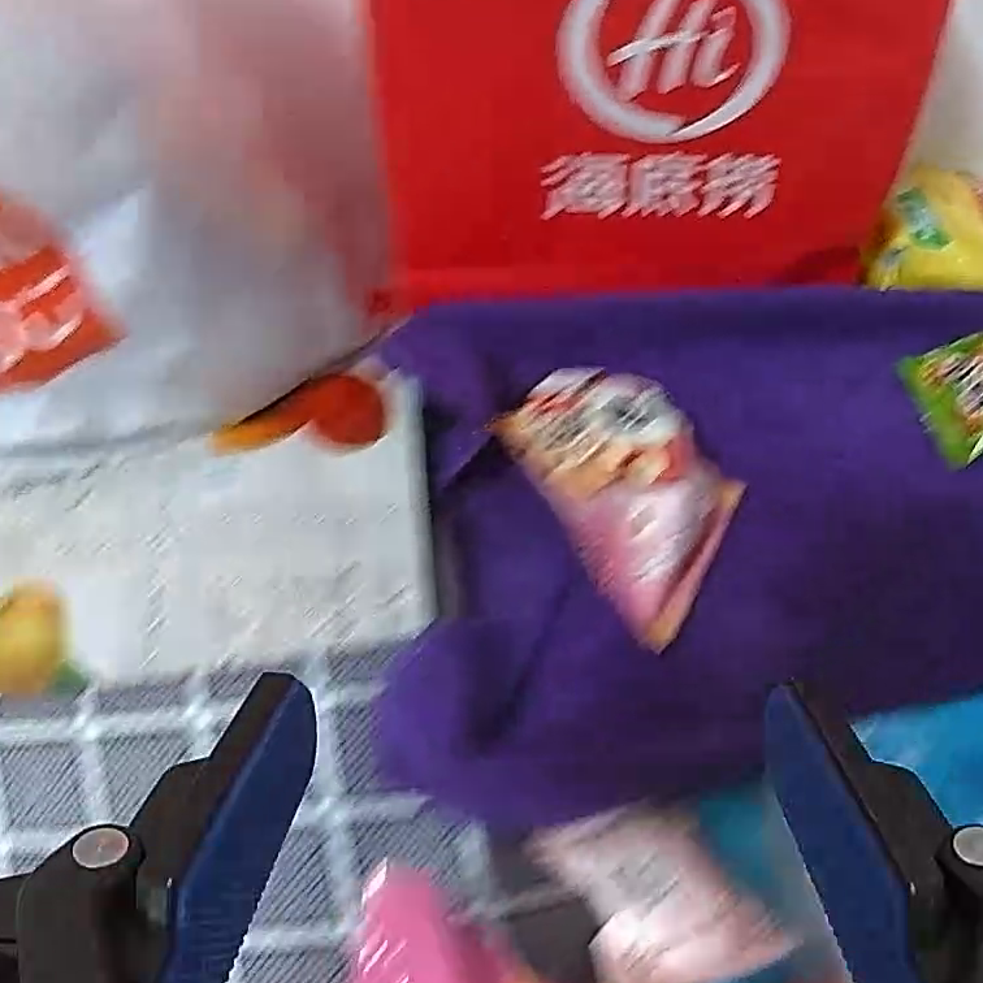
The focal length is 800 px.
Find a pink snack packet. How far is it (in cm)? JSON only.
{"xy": [631, 488], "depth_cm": 26.8}
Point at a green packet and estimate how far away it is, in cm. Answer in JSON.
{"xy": [975, 379], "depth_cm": 33.4}
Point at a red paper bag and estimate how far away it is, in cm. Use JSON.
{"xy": [659, 18], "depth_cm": 25.3}
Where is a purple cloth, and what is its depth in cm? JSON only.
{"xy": [814, 488], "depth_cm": 32.3}
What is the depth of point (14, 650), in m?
0.264
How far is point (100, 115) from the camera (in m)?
0.202
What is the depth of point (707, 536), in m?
0.302
